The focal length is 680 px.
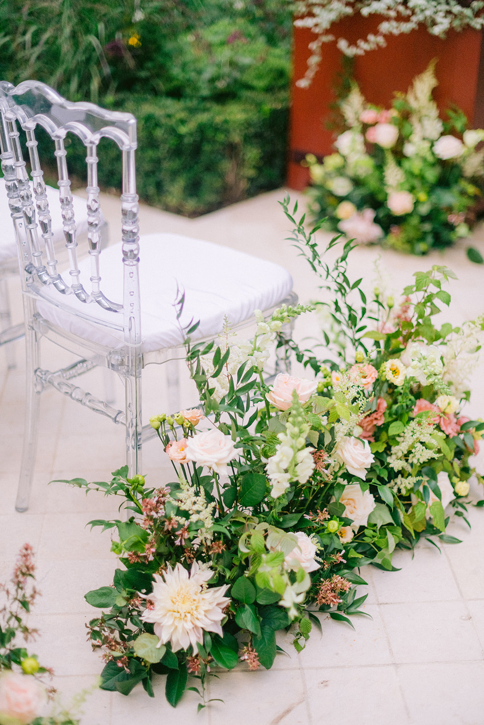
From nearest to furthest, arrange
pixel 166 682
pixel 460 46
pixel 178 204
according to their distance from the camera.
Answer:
1. pixel 166 682
2. pixel 460 46
3. pixel 178 204

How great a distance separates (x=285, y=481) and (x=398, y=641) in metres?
0.52

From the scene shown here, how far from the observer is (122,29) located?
3857mm

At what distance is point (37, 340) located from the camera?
1.59 meters

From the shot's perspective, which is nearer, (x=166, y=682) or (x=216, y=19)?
(x=166, y=682)

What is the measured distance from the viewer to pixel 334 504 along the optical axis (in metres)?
1.40

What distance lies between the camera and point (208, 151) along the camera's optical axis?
3645 millimetres

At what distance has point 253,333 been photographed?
2.48m

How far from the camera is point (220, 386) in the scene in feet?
4.19

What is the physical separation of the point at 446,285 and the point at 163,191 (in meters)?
1.66

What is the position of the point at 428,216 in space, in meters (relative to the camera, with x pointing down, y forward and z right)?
(-0.68, 3.13, 0.86)

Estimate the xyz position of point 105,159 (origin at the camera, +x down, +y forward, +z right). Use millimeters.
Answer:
(-1174, 3912, -790)

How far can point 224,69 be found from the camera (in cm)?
398

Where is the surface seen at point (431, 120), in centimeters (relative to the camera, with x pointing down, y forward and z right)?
(-109, 303, 85)

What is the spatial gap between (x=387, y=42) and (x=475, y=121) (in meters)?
0.57

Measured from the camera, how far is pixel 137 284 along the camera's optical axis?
1.26 meters

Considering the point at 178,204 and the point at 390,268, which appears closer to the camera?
the point at 390,268

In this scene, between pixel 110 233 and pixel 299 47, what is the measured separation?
141cm

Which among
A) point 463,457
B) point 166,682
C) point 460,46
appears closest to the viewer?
point 166,682

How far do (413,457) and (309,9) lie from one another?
273cm

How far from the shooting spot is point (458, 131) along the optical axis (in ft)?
9.96

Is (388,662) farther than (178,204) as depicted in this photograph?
No

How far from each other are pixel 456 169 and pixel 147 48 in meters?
2.03
